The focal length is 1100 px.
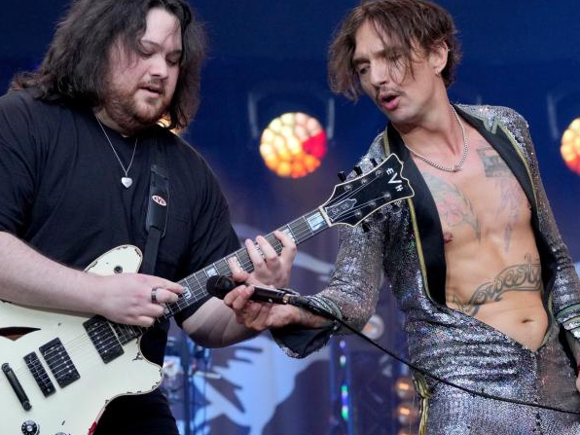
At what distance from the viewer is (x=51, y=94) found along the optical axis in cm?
336

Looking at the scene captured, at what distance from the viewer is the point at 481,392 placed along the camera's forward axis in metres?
3.27

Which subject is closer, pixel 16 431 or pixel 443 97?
pixel 16 431

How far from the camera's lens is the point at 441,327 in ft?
11.1

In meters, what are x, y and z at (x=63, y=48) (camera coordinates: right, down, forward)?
(-0.71, -0.53, 3.43)

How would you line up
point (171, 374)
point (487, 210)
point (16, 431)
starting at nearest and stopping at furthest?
point (16, 431) < point (487, 210) < point (171, 374)

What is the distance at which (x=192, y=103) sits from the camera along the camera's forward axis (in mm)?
3626

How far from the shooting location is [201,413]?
23.4 feet

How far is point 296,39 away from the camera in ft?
25.0

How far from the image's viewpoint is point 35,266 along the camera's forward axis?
2942 mm

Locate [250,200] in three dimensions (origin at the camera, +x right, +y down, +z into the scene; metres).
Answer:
(-0.27, -0.11, 7.54)

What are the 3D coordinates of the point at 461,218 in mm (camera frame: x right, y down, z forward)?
(530, 3, 3434)

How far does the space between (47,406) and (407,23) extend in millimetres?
1692

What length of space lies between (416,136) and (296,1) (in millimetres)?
4187

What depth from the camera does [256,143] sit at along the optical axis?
298 inches

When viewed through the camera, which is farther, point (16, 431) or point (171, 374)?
point (171, 374)

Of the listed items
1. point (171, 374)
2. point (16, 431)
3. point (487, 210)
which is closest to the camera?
point (16, 431)

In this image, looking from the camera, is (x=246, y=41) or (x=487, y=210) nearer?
(x=487, y=210)

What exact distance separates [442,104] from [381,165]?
1.19 ft

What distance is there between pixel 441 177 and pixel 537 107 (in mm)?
4510

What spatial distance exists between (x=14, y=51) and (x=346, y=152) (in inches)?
93.4

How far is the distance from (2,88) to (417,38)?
4.39 metres

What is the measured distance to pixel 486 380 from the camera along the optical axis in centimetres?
329
